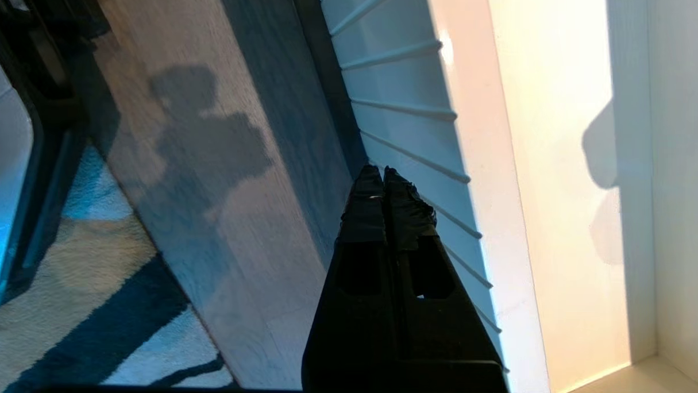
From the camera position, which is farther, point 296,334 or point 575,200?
point 296,334

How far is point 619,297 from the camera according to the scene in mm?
317

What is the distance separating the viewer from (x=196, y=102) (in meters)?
0.479

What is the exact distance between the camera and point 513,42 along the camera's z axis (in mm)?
239

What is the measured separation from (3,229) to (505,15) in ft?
1.235

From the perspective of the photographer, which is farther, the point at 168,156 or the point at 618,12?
the point at 168,156

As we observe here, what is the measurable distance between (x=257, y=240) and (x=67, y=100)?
1.047 ft

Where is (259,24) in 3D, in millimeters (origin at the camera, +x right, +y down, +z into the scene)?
(-115, -219, 468)

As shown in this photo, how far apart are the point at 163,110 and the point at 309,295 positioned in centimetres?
34.2

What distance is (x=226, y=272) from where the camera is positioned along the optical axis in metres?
0.547

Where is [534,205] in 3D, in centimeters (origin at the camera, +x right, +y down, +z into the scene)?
(14.0, 0.7, 27.8)

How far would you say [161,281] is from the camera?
1.741 feet

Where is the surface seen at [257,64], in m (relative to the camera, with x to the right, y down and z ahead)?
(-0.121, -0.173, 0.480)

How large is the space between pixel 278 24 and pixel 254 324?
441 millimetres

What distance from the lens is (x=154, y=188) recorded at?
496mm

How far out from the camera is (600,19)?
0.239 m

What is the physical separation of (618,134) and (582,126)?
0.100 ft

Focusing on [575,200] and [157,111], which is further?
[157,111]

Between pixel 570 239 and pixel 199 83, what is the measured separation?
1.476 feet

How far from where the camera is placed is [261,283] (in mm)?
563

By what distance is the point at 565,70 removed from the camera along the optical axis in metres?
0.247
